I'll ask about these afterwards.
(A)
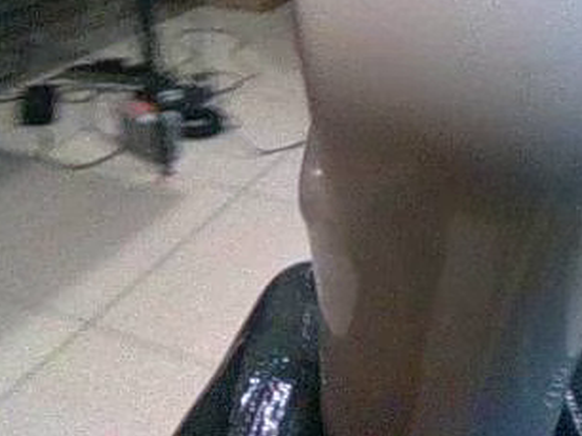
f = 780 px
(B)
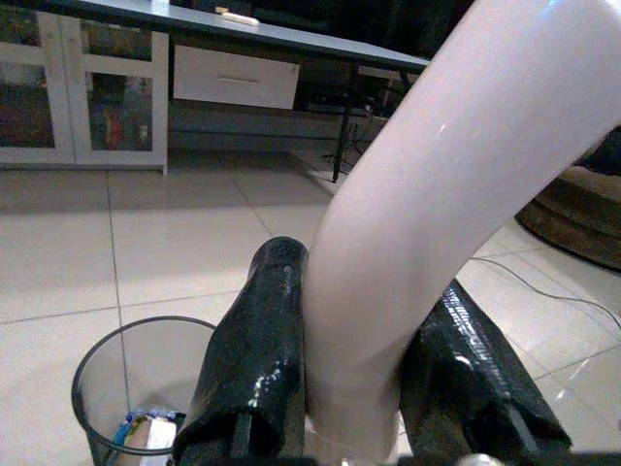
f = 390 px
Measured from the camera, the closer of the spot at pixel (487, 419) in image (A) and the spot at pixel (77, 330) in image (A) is the spot at pixel (487, 419) in image (A).
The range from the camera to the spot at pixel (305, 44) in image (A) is two inches.
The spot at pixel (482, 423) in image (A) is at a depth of two inches.
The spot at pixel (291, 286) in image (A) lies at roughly three inches from the camera.
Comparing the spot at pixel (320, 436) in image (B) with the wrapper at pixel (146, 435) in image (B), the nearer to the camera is the spot at pixel (320, 436) in image (B).
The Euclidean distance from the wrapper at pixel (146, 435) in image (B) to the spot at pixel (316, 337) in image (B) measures twenty-seven inches.
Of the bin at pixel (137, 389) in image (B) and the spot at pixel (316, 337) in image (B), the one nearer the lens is the spot at pixel (316, 337) in image (B).
